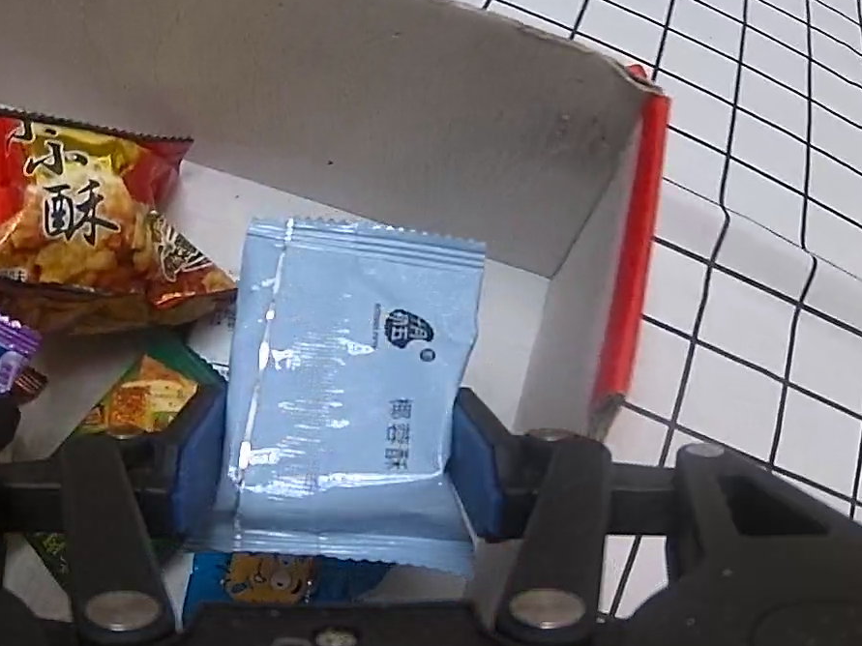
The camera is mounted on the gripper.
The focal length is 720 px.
Operator: Moving straight at a fixed speed, which of the pale blue packet at <355, 320> or the green packet at <167, 372> would take the camera more seconds to touch?
Robot: the green packet
Operator: Suppose a depth sensor's output is colored so far things are bright and near things are dark. Which of the pale blue packet at <355, 320> or the green packet at <167, 372> shows up darker?
Robot: the pale blue packet
Operator: A point further along the ray from the pale blue packet at <355, 320> past the green packet at <167, 372> lies on which side of the green packet at <167, 372>, right or left?
Robot: left
Operator: A hand reaching in from which edge of the photo is more likely to knock the green packet at <167, 372>, left or right?
Robot: left
